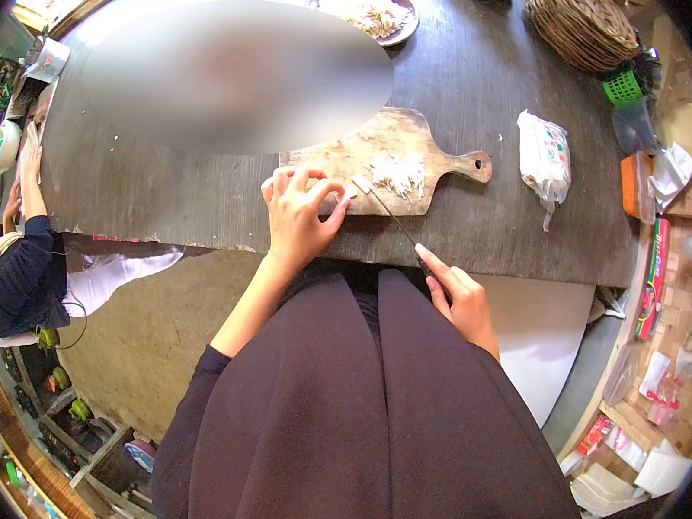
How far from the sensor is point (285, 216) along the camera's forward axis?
306 mm

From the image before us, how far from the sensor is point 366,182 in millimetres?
355

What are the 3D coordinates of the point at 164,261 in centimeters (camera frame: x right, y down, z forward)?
(-89.4, 1.2, 109.8)

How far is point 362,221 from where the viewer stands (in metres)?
0.379

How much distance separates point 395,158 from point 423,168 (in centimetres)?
4.3

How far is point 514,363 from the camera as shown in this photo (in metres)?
0.557

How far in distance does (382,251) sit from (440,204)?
11.4 centimetres

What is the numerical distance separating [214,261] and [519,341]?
1.428 metres

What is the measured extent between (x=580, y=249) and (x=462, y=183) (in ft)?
1.087

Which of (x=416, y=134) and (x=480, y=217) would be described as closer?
(x=416, y=134)

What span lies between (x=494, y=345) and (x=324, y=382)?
9.49 inches

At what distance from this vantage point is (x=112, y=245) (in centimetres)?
70.3

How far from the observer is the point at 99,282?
0.625 metres

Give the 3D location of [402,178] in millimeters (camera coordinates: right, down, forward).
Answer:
(78, -112, 353)

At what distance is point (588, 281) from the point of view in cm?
41.8

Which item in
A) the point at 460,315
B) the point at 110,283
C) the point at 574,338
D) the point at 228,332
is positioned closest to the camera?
the point at 460,315

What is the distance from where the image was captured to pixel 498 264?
39.4 centimetres

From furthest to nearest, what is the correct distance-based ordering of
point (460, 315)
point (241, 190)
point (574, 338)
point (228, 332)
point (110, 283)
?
point (110, 283) → point (574, 338) → point (241, 190) → point (228, 332) → point (460, 315)

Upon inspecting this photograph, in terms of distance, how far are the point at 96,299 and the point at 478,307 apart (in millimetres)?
1084

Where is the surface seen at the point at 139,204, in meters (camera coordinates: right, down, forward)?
(-0.368, -0.097, 0.365)

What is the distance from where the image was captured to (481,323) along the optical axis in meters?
0.295

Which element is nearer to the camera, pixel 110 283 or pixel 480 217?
pixel 480 217

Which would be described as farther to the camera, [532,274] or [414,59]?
[532,274]
